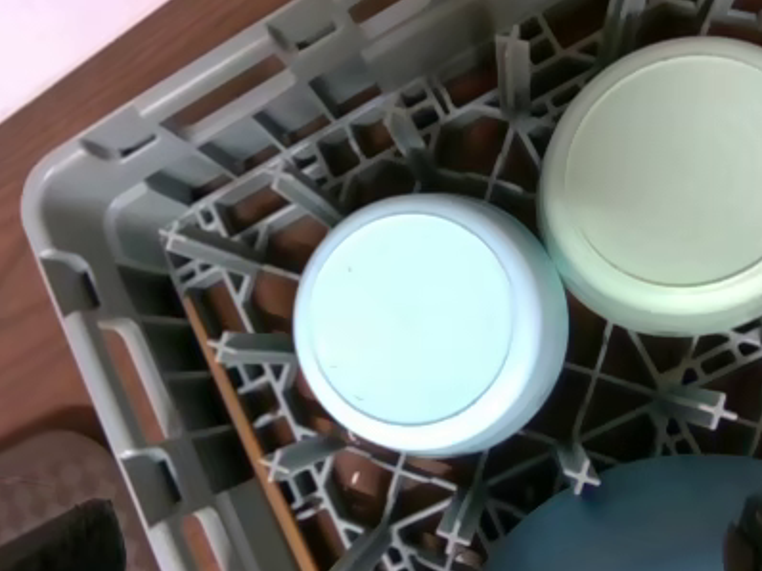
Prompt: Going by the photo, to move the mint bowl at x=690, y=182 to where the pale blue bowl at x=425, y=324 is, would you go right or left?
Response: Left.

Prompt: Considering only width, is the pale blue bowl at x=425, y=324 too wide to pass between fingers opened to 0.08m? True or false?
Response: True.

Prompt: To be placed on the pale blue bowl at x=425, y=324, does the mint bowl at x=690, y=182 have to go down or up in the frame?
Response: Down.

